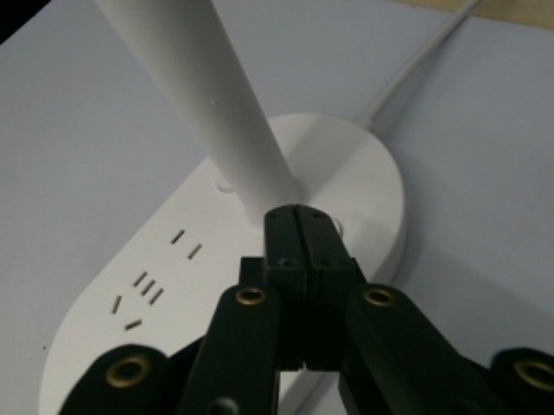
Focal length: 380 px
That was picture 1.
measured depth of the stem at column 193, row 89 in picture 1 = 9.2 cm.
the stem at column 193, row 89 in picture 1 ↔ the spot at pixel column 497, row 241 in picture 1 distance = 13.2 cm.
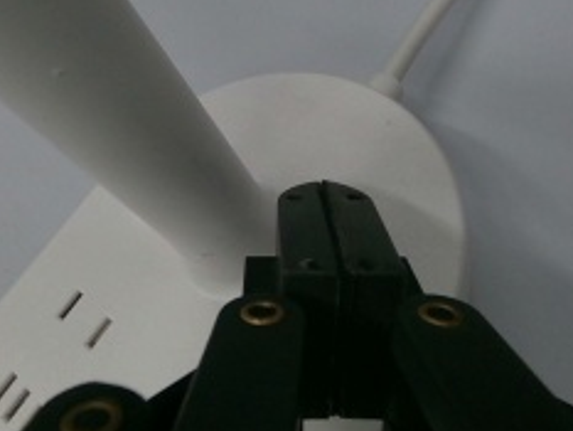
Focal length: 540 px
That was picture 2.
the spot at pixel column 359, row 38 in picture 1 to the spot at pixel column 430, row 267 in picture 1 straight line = 14.9 cm.
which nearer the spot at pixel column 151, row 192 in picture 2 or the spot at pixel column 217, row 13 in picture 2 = The spot at pixel column 151, row 192 in picture 2.
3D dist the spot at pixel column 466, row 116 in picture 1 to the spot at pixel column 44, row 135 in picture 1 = 30.0 cm.
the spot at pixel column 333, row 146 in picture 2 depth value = 13.0 cm.
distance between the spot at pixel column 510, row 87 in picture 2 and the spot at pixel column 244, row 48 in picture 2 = 9.4 cm.
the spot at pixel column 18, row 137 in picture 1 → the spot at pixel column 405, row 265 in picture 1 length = 32.0 cm.
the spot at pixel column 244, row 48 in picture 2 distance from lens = 19.7 cm.
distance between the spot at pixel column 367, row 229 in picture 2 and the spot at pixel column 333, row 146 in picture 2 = 5.1 cm.
